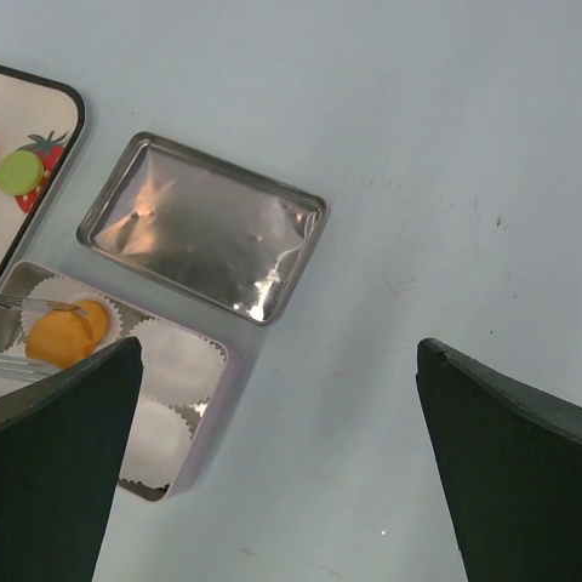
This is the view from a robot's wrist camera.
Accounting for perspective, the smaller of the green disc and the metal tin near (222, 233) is the green disc.
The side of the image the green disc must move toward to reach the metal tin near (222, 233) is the right.
